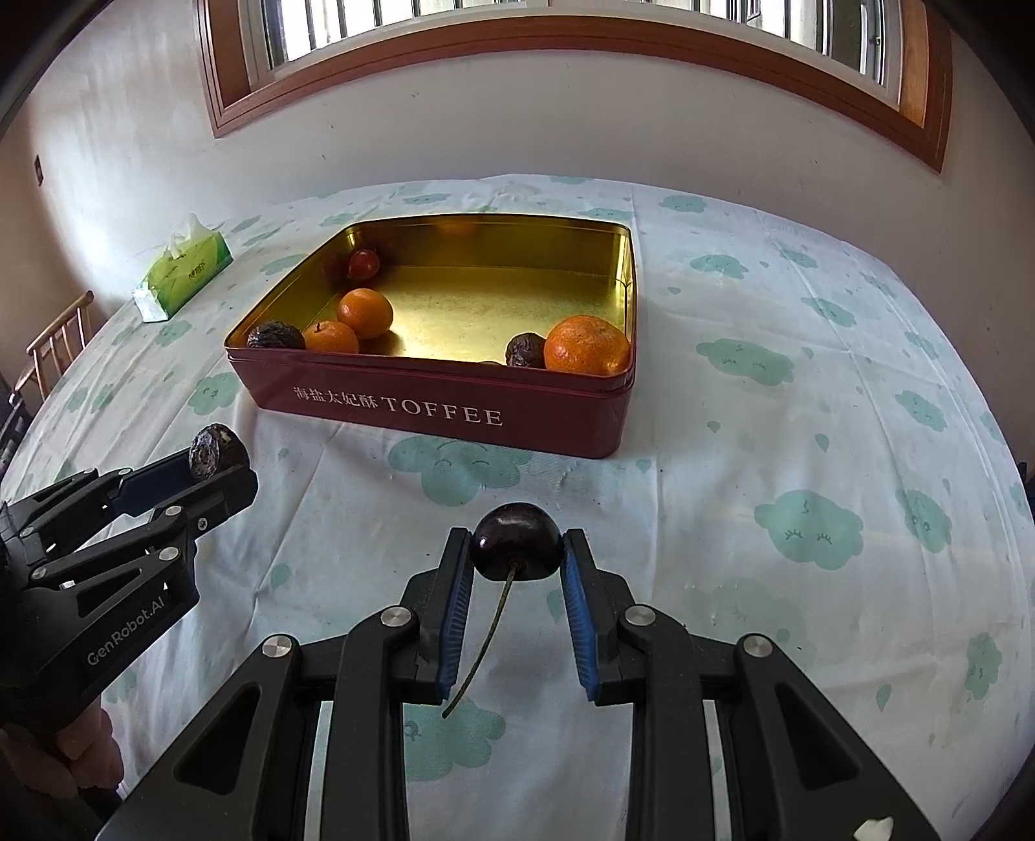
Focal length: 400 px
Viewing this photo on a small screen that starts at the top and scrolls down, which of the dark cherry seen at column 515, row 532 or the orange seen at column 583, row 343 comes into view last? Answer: The dark cherry.
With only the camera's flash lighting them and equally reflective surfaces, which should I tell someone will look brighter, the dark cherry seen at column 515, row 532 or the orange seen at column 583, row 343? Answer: The dark cherry.
